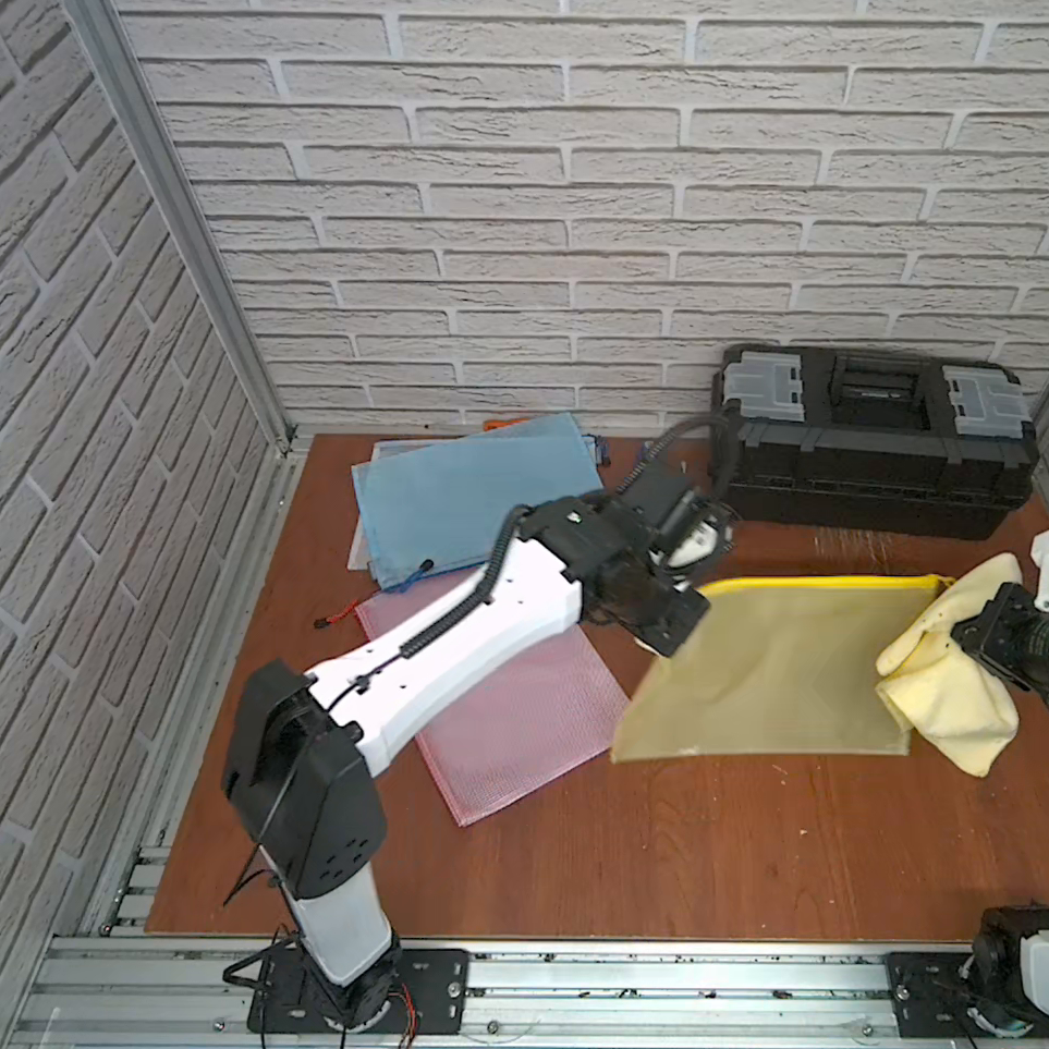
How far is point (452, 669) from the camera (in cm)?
48.7
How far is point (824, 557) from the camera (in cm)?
108.5
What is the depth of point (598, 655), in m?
0.984
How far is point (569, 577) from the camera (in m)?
0.536
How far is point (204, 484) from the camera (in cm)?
105.4
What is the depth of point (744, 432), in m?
0.998
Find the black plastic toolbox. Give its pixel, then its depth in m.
(889, 441), 0.990 m
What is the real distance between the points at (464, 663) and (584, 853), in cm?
44.3
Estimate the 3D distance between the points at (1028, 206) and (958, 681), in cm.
64.0
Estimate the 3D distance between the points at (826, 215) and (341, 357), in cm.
71.1
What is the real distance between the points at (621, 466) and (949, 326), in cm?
51.5
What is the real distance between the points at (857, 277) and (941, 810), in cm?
67.5
